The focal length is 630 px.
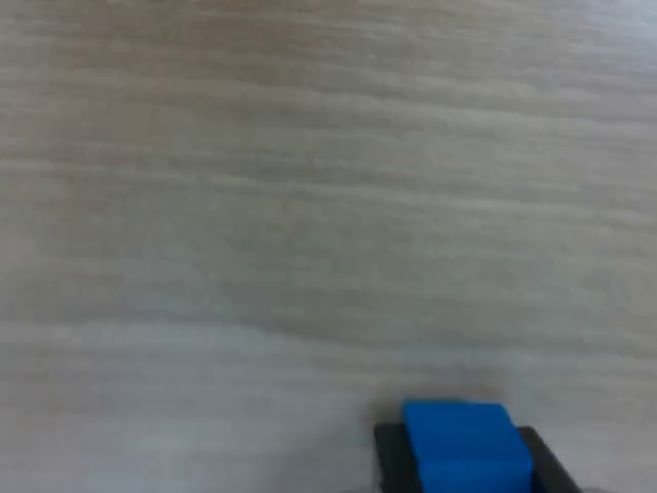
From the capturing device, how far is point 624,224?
0.15 m

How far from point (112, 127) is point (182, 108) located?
0.02 meters

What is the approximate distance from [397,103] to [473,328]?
0.06 meters

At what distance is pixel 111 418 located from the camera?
16.6 centimetres

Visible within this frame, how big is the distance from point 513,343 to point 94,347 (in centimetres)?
10.7

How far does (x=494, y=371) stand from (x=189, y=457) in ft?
0.28

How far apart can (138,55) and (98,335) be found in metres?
0.07

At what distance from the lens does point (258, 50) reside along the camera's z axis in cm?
13.9

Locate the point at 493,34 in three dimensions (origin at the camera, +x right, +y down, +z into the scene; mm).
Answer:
(37, -47, 139)

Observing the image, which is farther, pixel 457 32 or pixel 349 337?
pixel 349 337

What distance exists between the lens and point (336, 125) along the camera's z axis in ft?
0.47

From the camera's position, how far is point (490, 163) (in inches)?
5.85

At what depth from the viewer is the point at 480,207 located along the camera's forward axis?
5.98 inches

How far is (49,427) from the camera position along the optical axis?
167mm

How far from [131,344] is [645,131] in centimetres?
13.4

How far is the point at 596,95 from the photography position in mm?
144

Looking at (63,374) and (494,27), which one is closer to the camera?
(494,27)

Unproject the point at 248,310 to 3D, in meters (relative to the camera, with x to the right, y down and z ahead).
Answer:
(-0.020, 0.016, 0.158)

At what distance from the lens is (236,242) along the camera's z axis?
0.15m

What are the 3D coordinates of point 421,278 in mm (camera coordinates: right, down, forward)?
(24, 8, 157)
